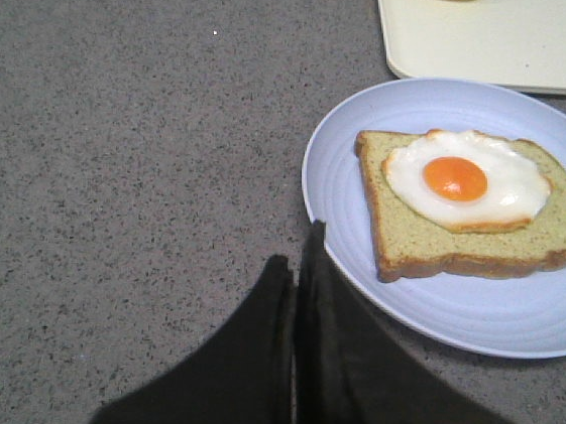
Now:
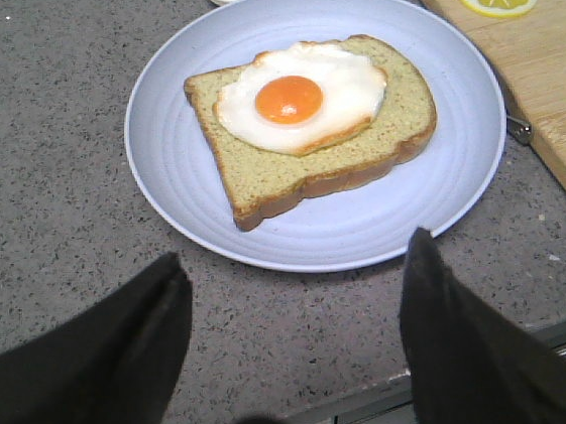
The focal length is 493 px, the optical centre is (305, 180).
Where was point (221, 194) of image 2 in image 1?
[367, 242]
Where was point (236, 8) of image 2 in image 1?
[417, 84]
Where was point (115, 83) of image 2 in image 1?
[291, 114]
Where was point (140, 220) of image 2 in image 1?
[289, 239]
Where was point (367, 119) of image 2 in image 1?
[527, 220]
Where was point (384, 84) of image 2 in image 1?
[548, 193]
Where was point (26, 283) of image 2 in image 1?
[183, 260]
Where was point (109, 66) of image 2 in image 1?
[289, 99]
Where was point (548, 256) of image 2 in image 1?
out of view
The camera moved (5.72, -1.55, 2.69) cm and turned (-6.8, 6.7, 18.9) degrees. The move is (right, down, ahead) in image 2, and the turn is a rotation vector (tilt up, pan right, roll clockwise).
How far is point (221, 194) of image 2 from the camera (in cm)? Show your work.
In image 1: (367, 242)
Lens distortion: small
Corrected for the turn = (367, 242) rotated by (6.8, -6.7, -18.9) degrees = (317, 170)
Parallax in x = 317 - 221 = 96 px
Pixels from centre = 317 - 305 = 12 px
Depth = (focal length * move right - pixels from centre * move ahead) / parallax = (493 * 5.72 - 12 * 2.69) / 96 = (2819.96 - 32.28) / 96 = 2787.68 / 96 = 29.0 cm
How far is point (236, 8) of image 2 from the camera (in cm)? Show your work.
In image 1: (417, 84)
Lens distortion: small
Corrected for the turn = (417, 84) rotated by (6.8, -6.7, -18.9) degrees = (314, 2)
Parallax in x = 314 - 236 = 78 px
Pixels from centre = 314 - 305 = 9 px
Depth = (focal length * move right - pixels from centre * move ahead) / parallax = (493 * 5.72 - 9 * 2.69) / 78 = (2819.96 - 24.21) / 78 = 2795.75 / 78 = 35.8 cm
